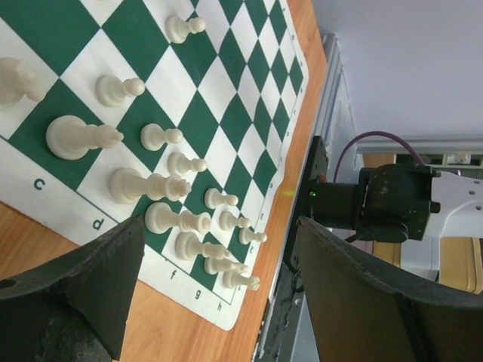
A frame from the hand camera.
Distance from the jaw tips to the board near (225, 79) along the approach axis?
The board near (225, 79): 14.9 cm.

